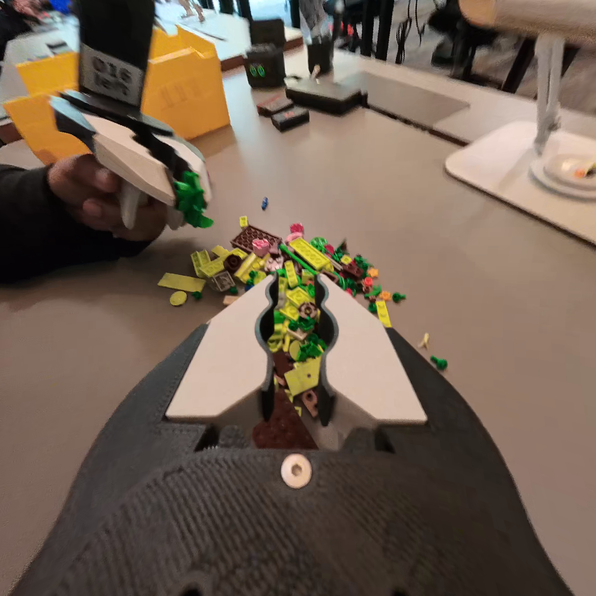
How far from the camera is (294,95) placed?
1.481ft

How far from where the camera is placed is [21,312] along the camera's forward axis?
0.25 m

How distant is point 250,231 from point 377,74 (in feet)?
1.61

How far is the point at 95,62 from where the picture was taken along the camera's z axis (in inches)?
7.54

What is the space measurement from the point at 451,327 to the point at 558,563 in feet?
0.43

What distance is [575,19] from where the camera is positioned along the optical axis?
168mm

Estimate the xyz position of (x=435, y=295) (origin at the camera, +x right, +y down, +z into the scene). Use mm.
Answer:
(117, -2, 213)

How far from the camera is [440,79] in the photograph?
46.0 centimetres

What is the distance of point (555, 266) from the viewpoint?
21.7cm

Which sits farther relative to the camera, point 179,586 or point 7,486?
point 7,486

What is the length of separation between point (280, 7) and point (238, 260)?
242.79 inches

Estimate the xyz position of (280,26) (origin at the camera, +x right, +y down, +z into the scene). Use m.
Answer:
(-0.034, -0.519, 0.479)

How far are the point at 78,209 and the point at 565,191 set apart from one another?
0.48m

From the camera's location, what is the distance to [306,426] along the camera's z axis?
0.16m

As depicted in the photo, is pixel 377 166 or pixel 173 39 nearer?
pixel 377 166

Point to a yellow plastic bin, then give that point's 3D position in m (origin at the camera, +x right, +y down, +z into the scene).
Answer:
(180, 83), at (-0.172, -0.313, 0.366)

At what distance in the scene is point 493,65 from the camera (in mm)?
2165

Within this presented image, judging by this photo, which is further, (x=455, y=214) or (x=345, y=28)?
(x=345, y=28)
